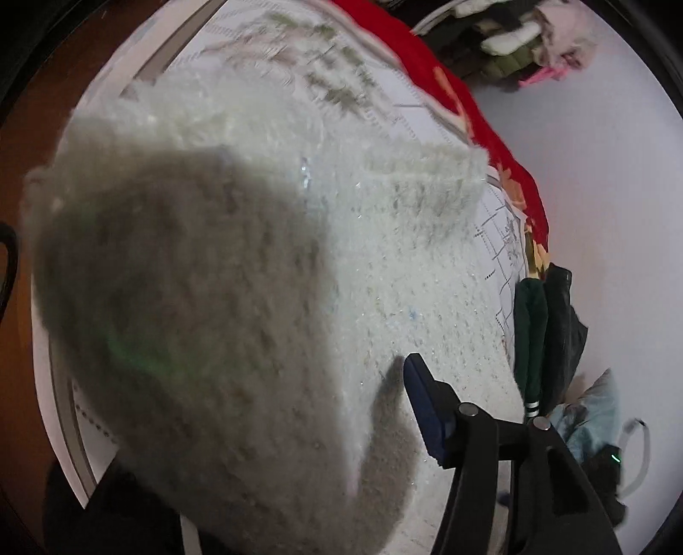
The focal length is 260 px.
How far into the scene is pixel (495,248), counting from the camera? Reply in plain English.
Relative to the camera, pixel (495,248) sits at a depth of 0.381 metres.

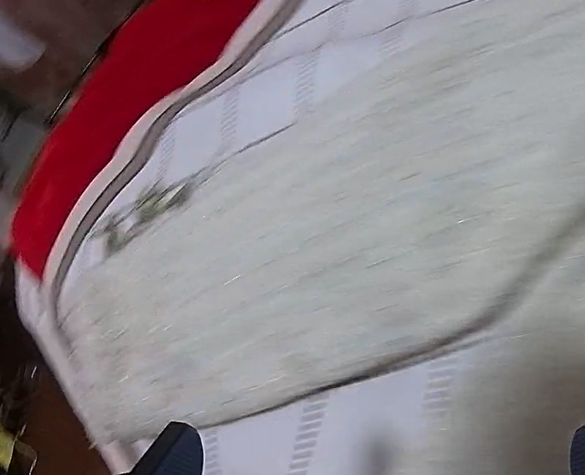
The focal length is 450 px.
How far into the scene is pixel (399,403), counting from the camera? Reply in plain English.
Relative to the camera, pixel (399,403) sits at a depth of 0.171 metres.

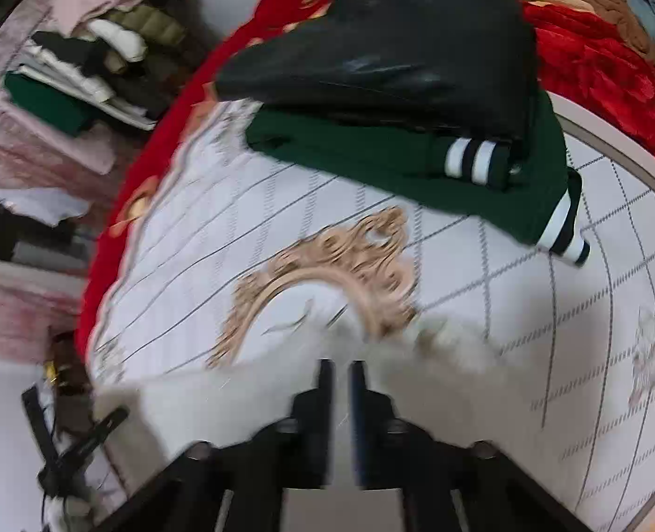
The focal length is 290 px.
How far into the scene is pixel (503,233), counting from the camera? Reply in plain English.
Relative to the camera, pixel (503,233) sits at a depth of 0.186 metres.

